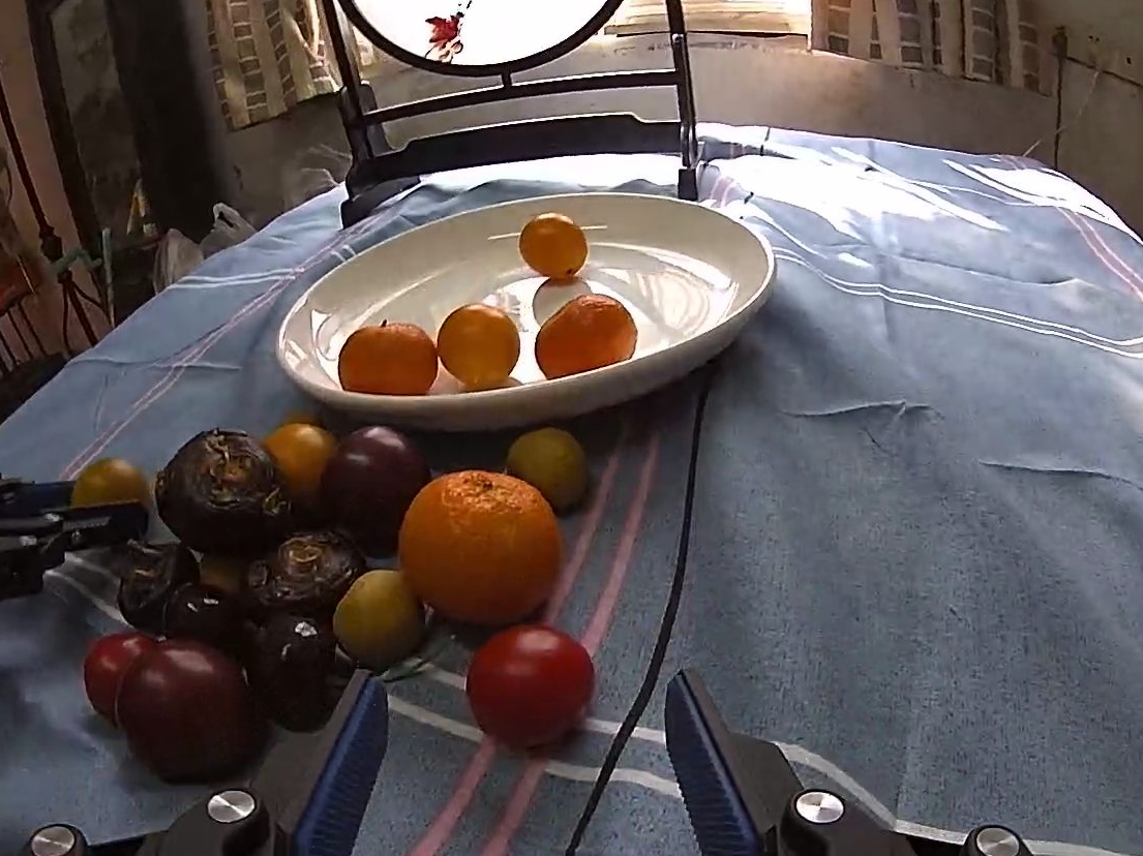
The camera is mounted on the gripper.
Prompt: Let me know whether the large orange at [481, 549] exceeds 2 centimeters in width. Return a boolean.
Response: true

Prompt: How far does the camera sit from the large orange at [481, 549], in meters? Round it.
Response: 0.17 meters

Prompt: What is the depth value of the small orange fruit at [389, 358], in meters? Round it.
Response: 0.25 meters

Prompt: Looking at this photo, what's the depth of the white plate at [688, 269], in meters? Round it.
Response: 0.33 meters

